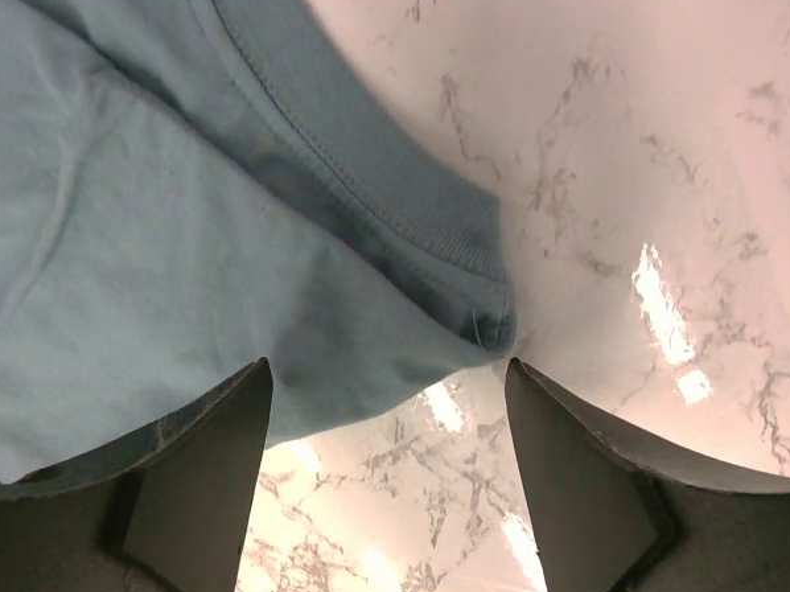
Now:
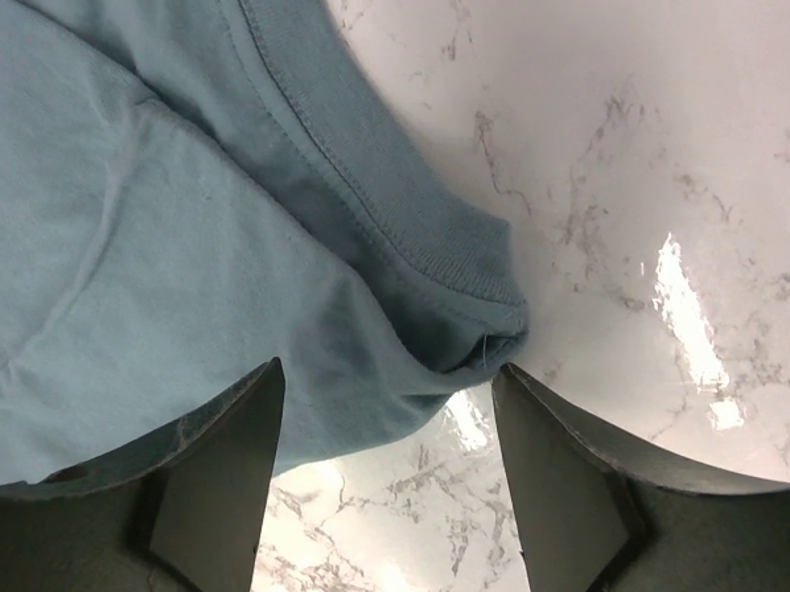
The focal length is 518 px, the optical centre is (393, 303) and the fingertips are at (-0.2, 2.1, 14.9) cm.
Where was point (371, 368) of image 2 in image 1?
[350, 342]
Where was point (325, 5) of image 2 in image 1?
out of view
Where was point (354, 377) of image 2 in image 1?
[332, 352]
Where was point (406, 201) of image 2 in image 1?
[386, 171]
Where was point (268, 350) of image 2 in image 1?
[241, 331]
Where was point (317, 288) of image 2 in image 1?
[295, 259]
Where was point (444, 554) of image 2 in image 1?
[423, 526]
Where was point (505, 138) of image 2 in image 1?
[472, 102]
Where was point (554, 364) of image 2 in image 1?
[527, 331]
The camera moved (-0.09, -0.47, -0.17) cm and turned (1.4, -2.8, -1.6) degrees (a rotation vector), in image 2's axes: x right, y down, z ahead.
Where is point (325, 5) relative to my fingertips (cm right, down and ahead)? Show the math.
Same point in image 1: out of view, so can't triangulate
Depth ≈ 13.5 cm
Right of the camera = (x - centre x) * depth / focal length = (325 - 393) * 13.5 / 518 = -1.8 cm
Down from the camera = (y - centre y) * depth / focal length = (5 - 303) * 13.5 / 518 = -7.8 cm
From the fingertips = (right, down, depth) - fingertips = (-1.8, -7.8, 13.5) - (-0.2, 2.1, 14.9) = (-1.6, -9.9, -1.4) cm
Between the fingers? no
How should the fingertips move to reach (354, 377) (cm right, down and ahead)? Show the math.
Same point in image 1: (332, 352)
Lens distortion: small
With the camera's turn undone = (332, 352) rotated by (-1.4, 2.8, 1.6) degrees = (356, 363)
Disparity in y = 363 - 377 = -14 px
Pixels from centre = 363 - 303 = 60 px
Depth = (focal length * move down - pixels from centre * move ahead) / disparity = (518 * (-0.47) - 60 * (-0.17)) / (-14) = (-243.46 - (-10.2)) / (-14) = -233.26 / (-14) = 16.7 cm
Right of the camera = (x - centre x) * depth / focal length = (354 - 393) * 16.7 / 518 = -1.3 cm
Down from the camera = (y - centre y) * depth / focal length = (377 - 303) * 16.7 / 518 = 2.4 cm
From the fingertips = (right, down, depth) - fingertips = (-1.3, 2.4, 16.7) - (-0.2, 2.1, 14.9) = (-1.1, 0.3, 1.8) cm
Between the fingers? maybe
